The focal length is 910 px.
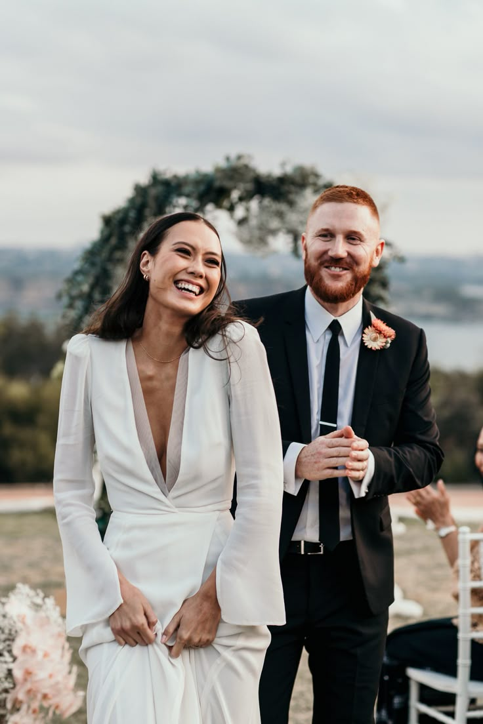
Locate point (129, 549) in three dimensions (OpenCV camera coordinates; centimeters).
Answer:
(-29, 49, 240)

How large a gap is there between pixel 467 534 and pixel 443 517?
0.38 meters

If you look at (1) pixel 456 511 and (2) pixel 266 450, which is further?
(1) pixel 456 511

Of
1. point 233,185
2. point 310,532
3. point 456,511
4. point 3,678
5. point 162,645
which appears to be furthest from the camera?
point 456,511

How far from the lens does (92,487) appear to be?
8.30 ft

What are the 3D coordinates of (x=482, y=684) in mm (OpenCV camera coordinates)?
(982, 1320, 3723)

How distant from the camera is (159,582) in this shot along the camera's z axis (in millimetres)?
2379

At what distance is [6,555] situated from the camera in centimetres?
900

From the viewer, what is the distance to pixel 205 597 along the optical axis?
7.70ft

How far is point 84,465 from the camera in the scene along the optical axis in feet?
8.20

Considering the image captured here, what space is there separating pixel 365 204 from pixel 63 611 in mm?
4345

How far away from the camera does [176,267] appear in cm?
244

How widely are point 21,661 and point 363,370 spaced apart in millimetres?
1737

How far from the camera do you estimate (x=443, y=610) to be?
6938 mm

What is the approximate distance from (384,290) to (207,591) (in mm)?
4105

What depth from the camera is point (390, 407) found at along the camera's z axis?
3.06 metres

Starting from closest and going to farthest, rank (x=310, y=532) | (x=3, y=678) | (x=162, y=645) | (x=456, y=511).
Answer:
(x=162, y=645)
(x=310, y=532)
(x=3, y=678)
(x=456, y=511)

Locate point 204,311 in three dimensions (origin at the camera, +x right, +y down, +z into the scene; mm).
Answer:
(-103, -139, 2531)

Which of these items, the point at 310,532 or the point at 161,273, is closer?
the point at 161,273

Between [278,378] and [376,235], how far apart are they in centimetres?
58

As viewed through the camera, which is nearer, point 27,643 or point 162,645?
point 162,645

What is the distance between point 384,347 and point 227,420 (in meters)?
0.86

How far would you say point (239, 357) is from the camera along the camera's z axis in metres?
2.45
